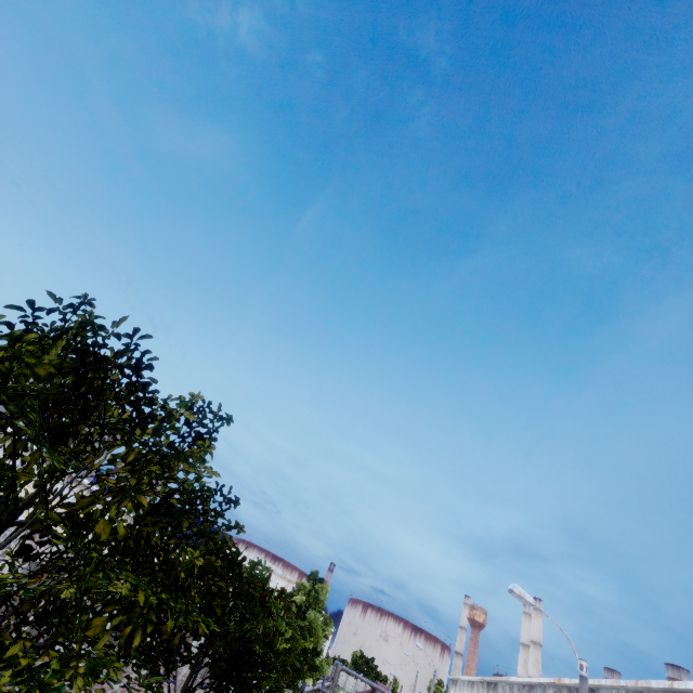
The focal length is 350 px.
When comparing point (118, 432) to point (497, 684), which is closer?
point (118, 432)

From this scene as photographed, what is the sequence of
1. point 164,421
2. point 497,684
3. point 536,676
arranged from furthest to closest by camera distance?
point 536,676
point 497,684
point 164,421

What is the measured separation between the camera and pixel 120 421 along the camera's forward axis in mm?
4805

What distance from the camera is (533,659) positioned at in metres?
72.2

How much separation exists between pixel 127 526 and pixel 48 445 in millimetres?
1630

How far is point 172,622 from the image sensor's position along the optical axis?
417 cm

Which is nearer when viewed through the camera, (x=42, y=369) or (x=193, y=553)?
(x=42, y=369)

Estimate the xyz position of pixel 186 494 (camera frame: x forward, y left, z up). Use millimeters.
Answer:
(4977, 2294, -2123)

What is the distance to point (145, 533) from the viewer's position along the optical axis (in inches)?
189

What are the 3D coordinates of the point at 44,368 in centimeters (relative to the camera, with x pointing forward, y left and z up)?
(437, 380, -28)

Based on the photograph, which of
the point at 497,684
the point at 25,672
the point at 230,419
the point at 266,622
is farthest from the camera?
the point at 497,684

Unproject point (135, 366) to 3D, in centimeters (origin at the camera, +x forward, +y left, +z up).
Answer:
(429, 260, -25)

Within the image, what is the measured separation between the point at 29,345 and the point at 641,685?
2333cm

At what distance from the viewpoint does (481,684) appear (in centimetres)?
3447

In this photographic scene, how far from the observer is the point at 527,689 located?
24641mm

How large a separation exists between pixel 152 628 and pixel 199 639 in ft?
6.40

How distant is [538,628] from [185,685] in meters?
93.7

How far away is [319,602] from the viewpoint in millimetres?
26609

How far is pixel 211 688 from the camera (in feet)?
41.5

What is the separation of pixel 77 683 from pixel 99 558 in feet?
3.63

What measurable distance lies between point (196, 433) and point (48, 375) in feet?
8.28

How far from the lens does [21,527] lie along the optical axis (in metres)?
3.97
